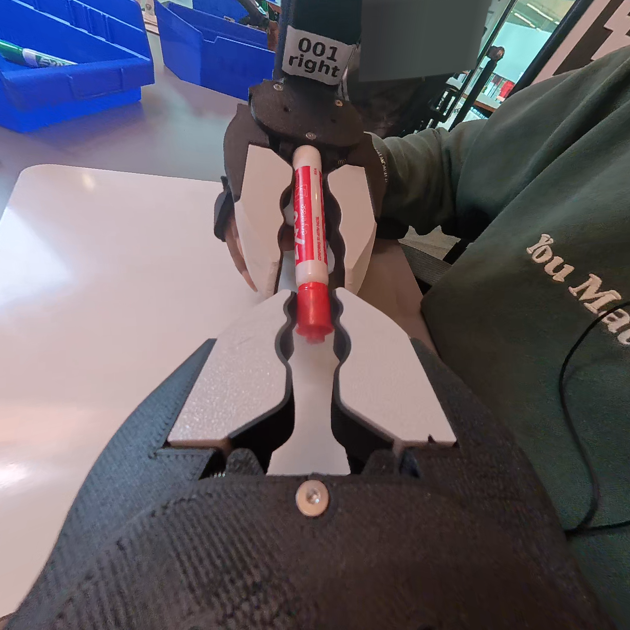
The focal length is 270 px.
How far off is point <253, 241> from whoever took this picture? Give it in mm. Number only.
139
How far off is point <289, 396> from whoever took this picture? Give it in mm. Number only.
76
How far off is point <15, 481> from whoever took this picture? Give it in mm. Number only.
123
